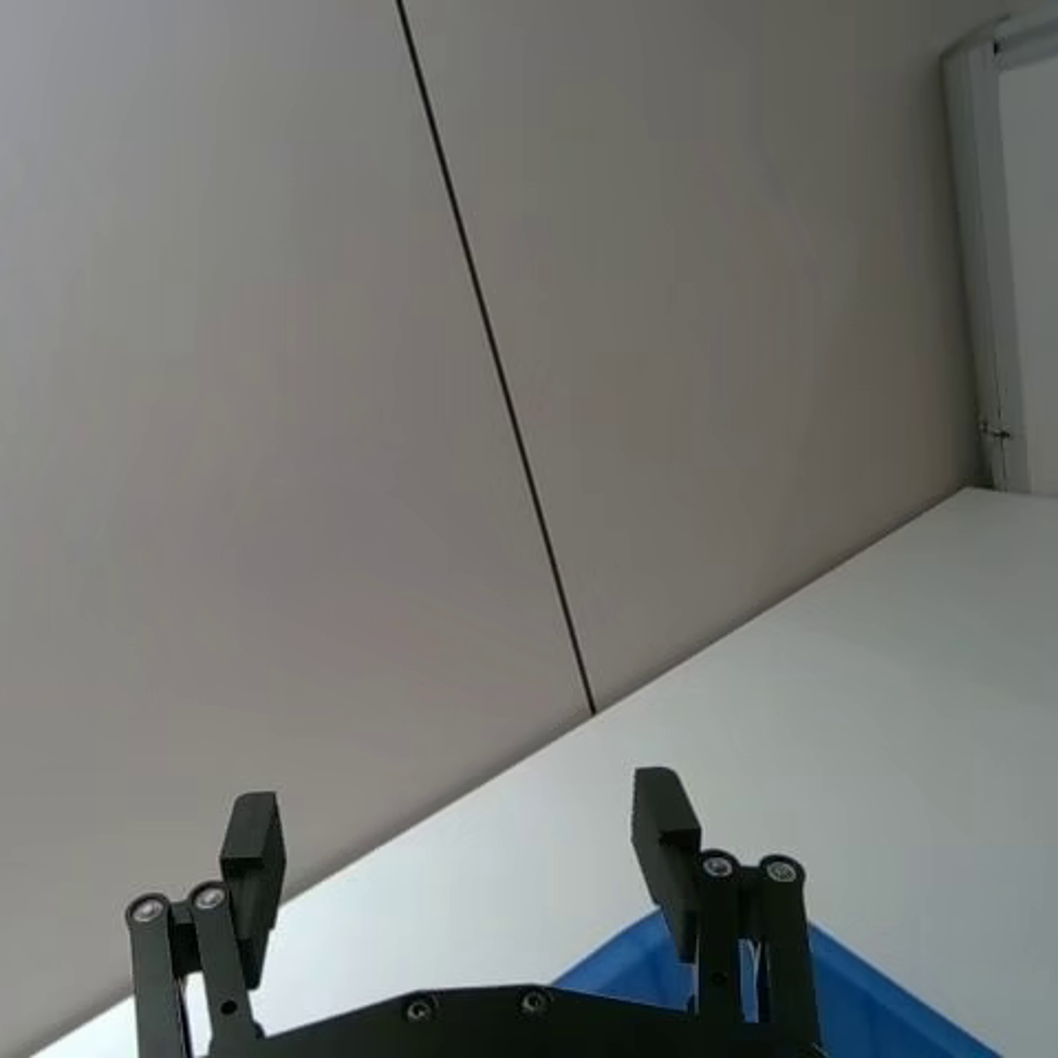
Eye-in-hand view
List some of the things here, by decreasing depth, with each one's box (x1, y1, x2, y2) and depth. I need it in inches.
blue plastic bin: [558, 915, 998, 1058], 11.7 in
black object: [126, 769, 822, 1058], 5.5 in

